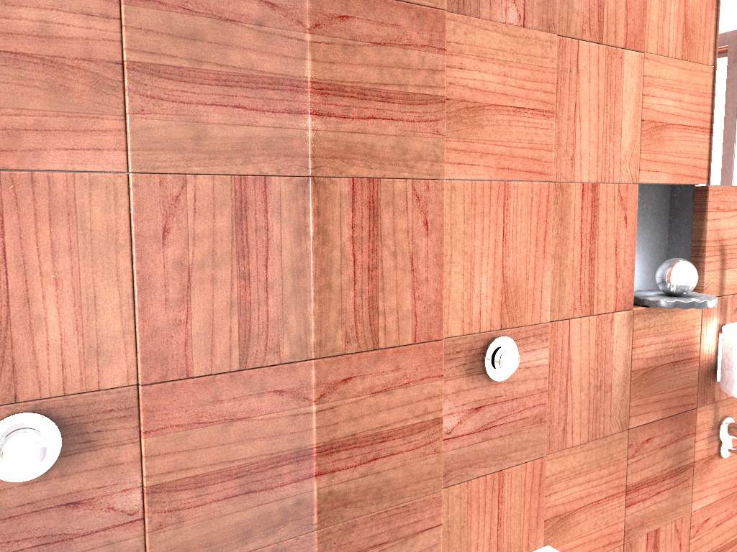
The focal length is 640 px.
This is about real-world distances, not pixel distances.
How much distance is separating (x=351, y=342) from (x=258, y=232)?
0.24 metres

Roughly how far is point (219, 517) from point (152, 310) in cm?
37

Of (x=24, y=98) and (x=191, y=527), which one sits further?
(x=191, y=527)

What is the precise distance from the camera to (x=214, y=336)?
3.34 feet

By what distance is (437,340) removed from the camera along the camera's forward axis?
32.4 inches

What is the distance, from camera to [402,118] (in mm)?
856

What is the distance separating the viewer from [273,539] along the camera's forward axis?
111 centimetres

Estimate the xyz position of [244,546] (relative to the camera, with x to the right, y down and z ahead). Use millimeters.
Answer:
(-210, 459, 1080)

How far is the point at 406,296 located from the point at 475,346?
15 cm

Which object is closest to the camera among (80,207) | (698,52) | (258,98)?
(698,52)

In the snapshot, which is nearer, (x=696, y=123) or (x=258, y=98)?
(x=696, y=123)

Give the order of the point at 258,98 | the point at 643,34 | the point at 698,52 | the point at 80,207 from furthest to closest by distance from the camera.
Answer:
the point at 258,98
the point at 80,207
the point at 643,34
the point at 698,52

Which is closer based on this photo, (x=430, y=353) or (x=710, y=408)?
(x=710, y=408)

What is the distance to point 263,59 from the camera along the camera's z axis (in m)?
1.02

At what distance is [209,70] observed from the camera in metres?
0.97

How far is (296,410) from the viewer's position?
1112mm

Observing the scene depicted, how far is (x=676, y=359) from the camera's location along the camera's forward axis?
0.55m

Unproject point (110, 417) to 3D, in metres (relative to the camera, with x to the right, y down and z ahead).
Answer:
(-0.38, 0.21, 0.95)

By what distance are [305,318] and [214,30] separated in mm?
484

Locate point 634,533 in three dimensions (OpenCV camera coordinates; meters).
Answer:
(0.25, 0.24, 0.60)

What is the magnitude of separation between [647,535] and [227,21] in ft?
2.90

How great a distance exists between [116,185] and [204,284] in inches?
7.7

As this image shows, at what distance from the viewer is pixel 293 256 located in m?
1.08
